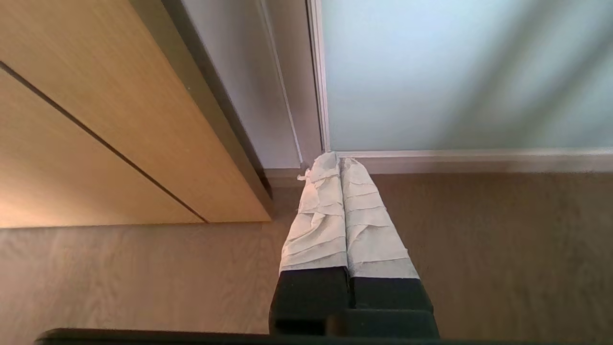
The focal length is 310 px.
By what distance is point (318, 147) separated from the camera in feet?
2.14

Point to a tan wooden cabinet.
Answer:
(96, 119)

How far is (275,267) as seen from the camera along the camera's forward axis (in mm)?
672

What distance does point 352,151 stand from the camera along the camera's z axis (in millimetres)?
700

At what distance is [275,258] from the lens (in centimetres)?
68.0
